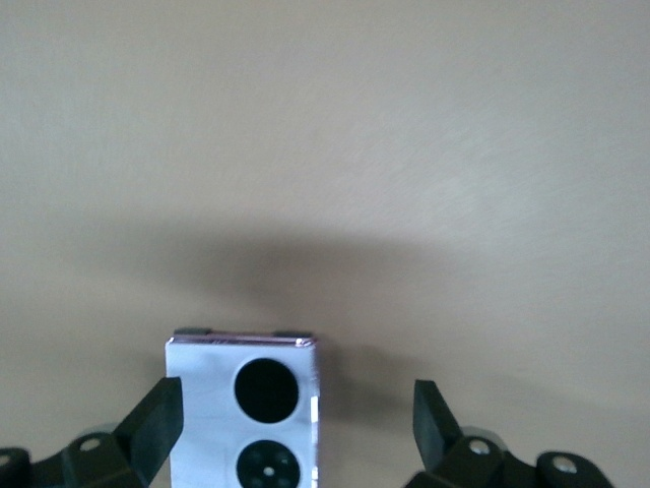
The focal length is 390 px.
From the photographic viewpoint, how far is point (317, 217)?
19.6cm

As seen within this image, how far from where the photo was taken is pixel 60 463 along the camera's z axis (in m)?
0.101

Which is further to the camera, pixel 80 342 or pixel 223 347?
pixel 80 342

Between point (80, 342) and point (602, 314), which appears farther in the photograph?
point (80, 342)

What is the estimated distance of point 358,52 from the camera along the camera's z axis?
19.0 centimetres

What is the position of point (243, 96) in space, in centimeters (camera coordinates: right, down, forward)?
(-4.2, -7.5, 19.6)

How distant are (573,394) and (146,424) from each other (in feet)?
0.618

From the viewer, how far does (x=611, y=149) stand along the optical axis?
181 mm

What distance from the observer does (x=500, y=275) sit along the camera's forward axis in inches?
7.43

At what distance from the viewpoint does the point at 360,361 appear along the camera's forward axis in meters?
0.198

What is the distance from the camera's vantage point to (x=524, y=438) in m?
0.192

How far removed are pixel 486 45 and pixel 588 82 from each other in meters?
0.050

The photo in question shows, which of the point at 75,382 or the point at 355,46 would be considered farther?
the point at 75,382

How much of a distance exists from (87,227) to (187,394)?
0.341ft

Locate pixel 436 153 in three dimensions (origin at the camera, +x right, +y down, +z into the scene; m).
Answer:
(0.052, -0.044, 0.188)

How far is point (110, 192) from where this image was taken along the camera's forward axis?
0.676 ft

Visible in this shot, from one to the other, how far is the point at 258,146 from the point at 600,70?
164 mm
